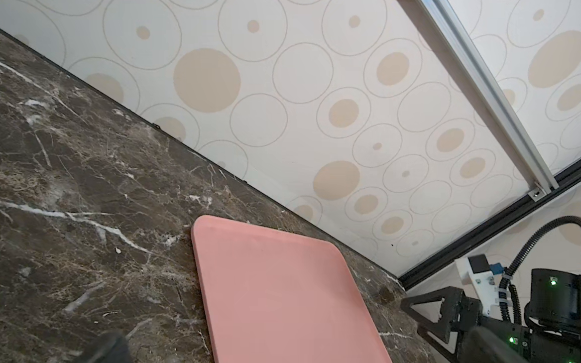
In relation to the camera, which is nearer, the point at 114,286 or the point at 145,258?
the point at 114,286

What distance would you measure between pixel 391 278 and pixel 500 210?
327mm

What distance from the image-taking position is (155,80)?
51.8cm

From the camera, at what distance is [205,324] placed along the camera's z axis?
0.384 metres

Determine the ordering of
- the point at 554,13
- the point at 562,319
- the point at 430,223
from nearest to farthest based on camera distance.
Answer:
the point at 562,319 → the point at 554,13 → the point at 430,223

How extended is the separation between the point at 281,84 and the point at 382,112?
203 millimetres

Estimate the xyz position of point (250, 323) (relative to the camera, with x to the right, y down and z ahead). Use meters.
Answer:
(-0.050, 0.165, 0.432)

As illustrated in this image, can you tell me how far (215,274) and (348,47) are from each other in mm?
382

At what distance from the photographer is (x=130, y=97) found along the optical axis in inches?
20.71

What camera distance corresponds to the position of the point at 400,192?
775 mm

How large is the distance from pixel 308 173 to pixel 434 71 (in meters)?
0.298

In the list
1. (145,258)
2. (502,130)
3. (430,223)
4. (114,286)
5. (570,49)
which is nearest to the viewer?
(114,286)

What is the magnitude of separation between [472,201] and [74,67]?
86.7 centimetres

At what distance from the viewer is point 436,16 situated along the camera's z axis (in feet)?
1.573

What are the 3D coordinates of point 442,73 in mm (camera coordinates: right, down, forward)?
(273, -183, 587)

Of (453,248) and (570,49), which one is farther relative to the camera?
(453,248)

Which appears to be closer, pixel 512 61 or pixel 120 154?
pixel 120 154

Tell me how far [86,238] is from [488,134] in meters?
0.731

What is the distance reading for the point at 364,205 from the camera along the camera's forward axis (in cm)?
78.5

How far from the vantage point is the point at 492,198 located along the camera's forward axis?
83.0cm

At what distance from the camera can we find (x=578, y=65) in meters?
0.612

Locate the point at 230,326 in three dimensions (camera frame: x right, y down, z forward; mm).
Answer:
(-70, 158, 406)

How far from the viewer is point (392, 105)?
0.621 metres
